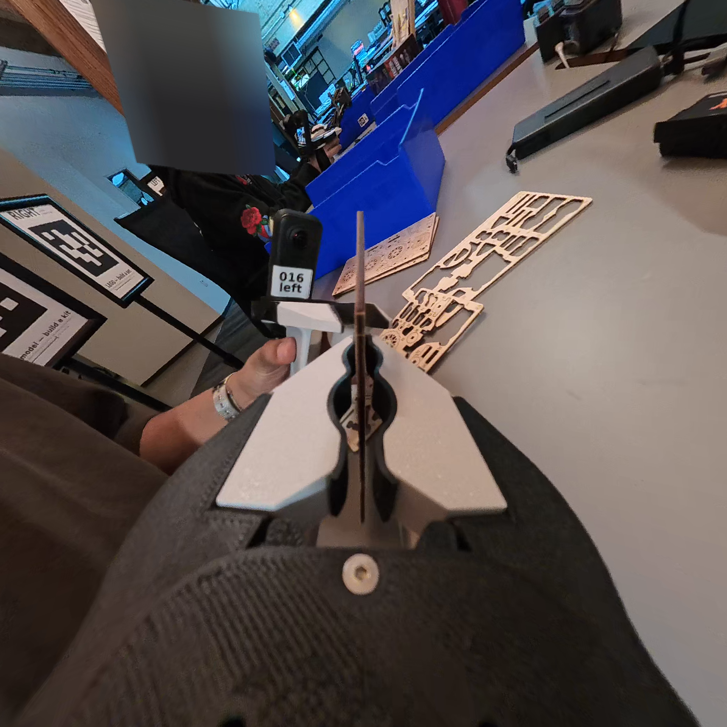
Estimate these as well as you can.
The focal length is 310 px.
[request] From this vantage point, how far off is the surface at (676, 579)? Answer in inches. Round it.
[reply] 5 inches
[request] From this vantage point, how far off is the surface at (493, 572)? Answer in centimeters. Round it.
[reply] 5 centimeters
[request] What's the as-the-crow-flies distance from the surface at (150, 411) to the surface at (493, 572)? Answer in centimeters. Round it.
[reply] 41 centimeters
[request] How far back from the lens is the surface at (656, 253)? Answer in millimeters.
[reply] 197 millimeters
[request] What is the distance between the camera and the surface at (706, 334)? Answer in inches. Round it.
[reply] 6 inches
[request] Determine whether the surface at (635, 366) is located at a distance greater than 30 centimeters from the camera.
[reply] No
